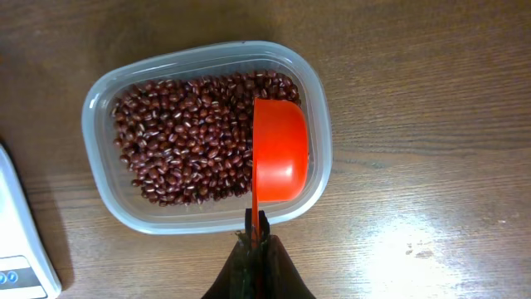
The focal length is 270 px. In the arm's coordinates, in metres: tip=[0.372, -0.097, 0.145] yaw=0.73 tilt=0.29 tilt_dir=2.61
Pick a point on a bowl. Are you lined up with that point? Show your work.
Bowl: pixel (218, 59)
Where the gripper would land: (279, 162)
Error right in the picture ≈ -0.036 m
Error up in the picture ≈ 0.079 m
Picture right, in the arm's axes = (cos(yaw), sin(yaw)) = (cos(0.73), sin(0.73)) = (0.745, 0.667)
Picture up, in the arm's axes = (-sin(yaw), cos(yaw)) = (-0.667, 0.745)
Move = error right * picture right + error up * picture up = -0.036 * (0.745, 0.667) + 0.079 * (-0.667, 0.745) = (-0.080, 0.035) m
Target = tip + move = (0.372, -0.097) + (-0.080, 0.035) = (0.292, -0.062) m
Length of the move = sqrt((-0.080)^2 + 0.035^2) = 0.087 m
Lined up (within 0.02 m)? 0.087 >= 0.02, so no
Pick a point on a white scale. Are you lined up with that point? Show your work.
White scale: pixel (28, 276)
Where the gripper would land: (279, 162)
Error right in the picture ≈ -0.257 m
Error up in the picture ≈ -0.125 m
Picture right, in the arm's axes = (cos(yaw), sin(yaw)) = (cos(0.73), sin(0.73)) = (0.745, 0.667)
Picture up, in the arm's axes = (-sin(yaw), cos(yaw)) = (-0.667, 0.745)
Move = error right * picture right + error up * picture up = -0.257 * (0.745, 0.667) + (-0.125) * (-0.667, 0.745) = (-0.108, -0.265) m
Target = tip + move = (0.372, -0.097) + (-0.108, -0.265) = (0.264, -0.362) m
Length of the move = sqrt((-0.108)^2 + (-0.265)^2) = 0.286 m
Lined up (within 0.02 m)? 0.286 >= 0.02, so no
